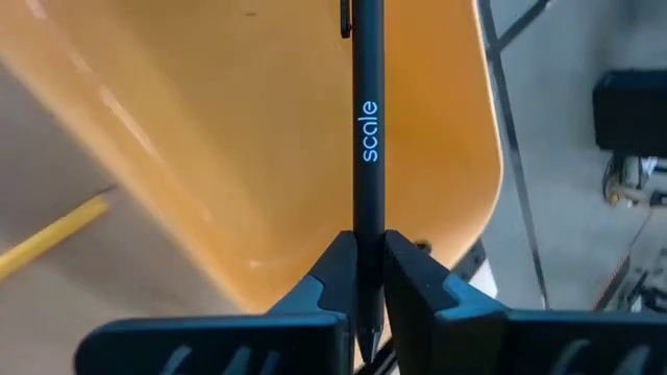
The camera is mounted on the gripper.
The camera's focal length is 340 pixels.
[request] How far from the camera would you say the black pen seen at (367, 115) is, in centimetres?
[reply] 9.4 centimetres
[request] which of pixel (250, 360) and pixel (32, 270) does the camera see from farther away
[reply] pixel (32, 270)
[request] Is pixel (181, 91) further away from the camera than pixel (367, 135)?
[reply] yes
